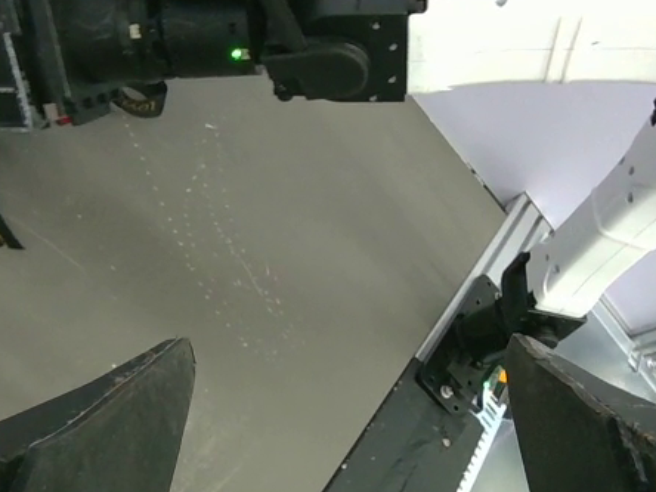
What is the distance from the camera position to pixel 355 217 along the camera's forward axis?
2.098 ft

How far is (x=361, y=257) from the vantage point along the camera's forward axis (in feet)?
2.028

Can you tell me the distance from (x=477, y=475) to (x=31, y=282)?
45.2cm

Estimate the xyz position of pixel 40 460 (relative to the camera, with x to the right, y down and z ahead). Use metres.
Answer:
(-0.039, 0.029, 0.078)

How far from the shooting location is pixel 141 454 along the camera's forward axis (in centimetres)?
11.2

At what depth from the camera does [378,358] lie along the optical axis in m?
0.573

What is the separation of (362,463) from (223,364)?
15.5cm

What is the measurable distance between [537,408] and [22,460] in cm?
9.7

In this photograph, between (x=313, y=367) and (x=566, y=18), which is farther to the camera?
(x=313, y=367)

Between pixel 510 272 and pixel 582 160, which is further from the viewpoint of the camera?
pixel 582 160

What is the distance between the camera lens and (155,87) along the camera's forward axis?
53.1 cm

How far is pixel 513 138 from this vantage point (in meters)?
0.836

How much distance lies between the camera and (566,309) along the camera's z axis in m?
0.517

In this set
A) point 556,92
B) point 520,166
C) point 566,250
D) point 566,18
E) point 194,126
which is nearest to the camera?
point 566,18

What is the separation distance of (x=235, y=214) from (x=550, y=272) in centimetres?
29.0

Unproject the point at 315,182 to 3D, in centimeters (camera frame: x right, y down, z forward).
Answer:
(-1.3, -6.8, 62.6)

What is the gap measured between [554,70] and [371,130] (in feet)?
1.367

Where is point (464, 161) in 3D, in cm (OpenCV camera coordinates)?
(20.9, -12.8, 88.4)

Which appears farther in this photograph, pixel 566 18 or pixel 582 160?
pixel 582 160

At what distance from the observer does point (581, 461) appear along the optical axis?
0.097 m

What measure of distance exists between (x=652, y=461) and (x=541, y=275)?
0.466 metres

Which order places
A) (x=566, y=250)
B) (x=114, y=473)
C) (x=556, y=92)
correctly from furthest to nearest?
(x=556, y=92), (x=566, y=250), (x=114, y=473)

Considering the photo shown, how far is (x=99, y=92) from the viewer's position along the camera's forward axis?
1.170 ft
